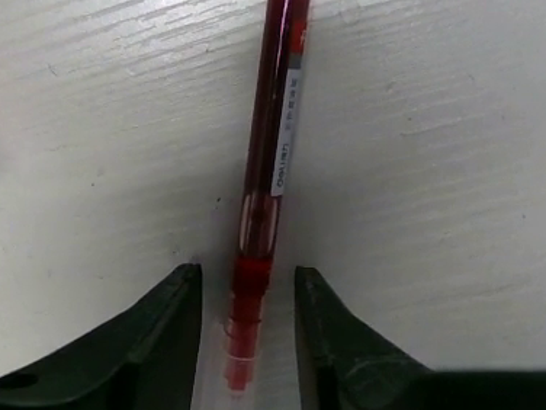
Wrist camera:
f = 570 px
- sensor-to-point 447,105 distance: 137 mm
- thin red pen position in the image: 278,108
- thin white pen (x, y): thin white pen not found
